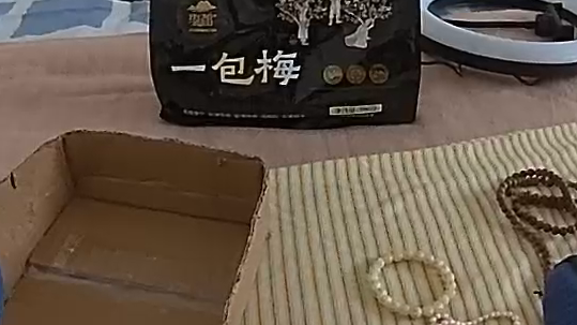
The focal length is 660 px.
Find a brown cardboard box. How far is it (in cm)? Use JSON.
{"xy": [124, 245], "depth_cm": 44.8}
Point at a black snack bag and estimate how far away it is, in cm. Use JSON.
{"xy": [261, 37], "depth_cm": 57.1}
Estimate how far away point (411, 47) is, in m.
0.561
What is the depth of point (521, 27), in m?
0.737
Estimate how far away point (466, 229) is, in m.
0.456
